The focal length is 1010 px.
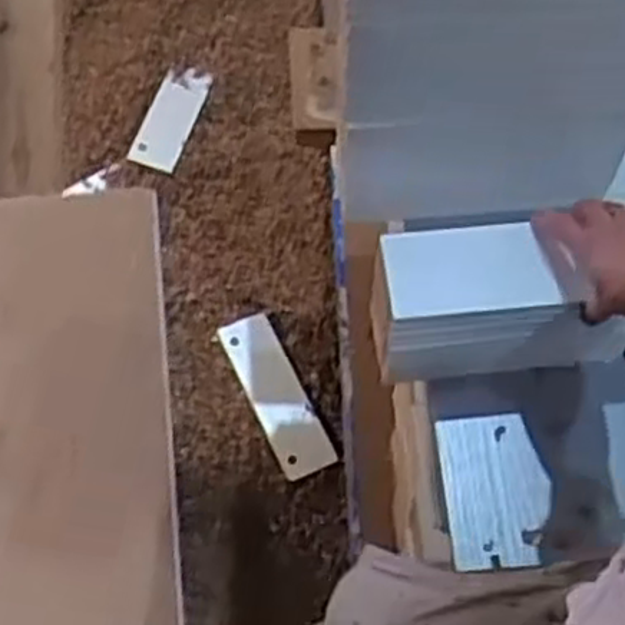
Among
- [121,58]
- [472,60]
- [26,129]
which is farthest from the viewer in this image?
[121,58]

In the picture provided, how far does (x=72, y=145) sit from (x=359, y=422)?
2.377ft

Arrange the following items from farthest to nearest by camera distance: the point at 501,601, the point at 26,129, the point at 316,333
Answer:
the point at 316,333, the point at 501,601, the point at 26,129

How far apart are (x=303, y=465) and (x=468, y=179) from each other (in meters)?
0.72

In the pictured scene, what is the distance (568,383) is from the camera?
970 millimetres

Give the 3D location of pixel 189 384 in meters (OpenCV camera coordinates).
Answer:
(-0.199, 0.118, 1.652)

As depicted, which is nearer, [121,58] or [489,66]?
[489,66]

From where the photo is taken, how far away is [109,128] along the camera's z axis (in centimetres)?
184.7

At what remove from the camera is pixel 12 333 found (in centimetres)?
48.0

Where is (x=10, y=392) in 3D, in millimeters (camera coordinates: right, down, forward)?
(-138, 36, 466)

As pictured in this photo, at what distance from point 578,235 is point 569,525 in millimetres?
279

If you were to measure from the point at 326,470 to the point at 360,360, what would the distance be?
21.0 centimetres

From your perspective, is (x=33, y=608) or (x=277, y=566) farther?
(x=277, y=566)

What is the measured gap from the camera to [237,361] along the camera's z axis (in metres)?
1.66

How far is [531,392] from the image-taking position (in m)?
0.97

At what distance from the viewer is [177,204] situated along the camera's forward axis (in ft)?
5.94

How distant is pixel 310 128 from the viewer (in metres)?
1.24

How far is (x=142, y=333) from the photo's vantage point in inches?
19.04

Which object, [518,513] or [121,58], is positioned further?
[121,58]

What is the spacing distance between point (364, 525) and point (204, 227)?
2.087 feet

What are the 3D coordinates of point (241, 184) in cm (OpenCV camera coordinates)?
(-13.1, -23.8, 186.2)

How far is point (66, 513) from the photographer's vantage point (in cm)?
44.5

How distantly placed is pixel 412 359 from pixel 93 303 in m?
0.47
